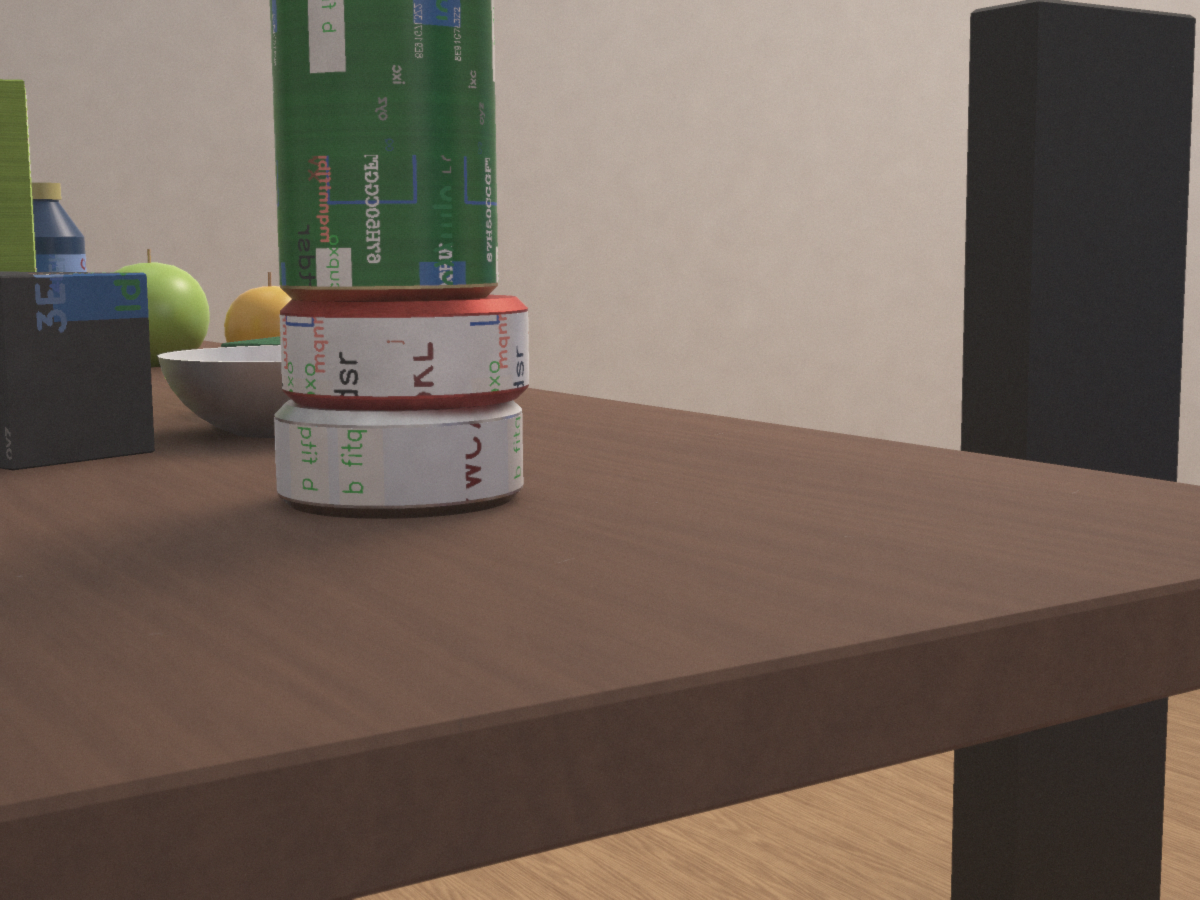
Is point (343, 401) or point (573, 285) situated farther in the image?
point (573, 285)

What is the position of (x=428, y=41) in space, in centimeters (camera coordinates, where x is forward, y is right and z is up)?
(49.0, -5.4, 12.9)

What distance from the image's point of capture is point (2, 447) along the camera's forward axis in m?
0.624

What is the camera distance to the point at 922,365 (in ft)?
13.322

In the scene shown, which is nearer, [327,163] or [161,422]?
[327,163]

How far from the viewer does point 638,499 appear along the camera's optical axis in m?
0.538

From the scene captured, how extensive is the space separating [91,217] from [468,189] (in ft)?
15.076

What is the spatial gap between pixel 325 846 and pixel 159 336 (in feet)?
2.962

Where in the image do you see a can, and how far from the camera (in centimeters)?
(398,460), 49.8 centimeters

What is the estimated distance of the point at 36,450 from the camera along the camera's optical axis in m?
0.628

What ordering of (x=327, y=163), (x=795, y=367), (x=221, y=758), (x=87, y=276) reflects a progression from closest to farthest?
(x=221, y=758)
(x=327, y=163)
(x=87, y=276)
(x=795, y=367)

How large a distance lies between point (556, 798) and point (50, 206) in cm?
106.4

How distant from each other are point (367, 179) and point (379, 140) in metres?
0.013

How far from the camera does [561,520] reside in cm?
49.9

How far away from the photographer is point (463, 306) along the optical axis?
503 millimetres

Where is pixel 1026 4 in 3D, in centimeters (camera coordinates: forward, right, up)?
(151.5, 41.6, 43.5)

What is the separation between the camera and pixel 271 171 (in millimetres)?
4580

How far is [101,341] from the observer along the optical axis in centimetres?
64.8
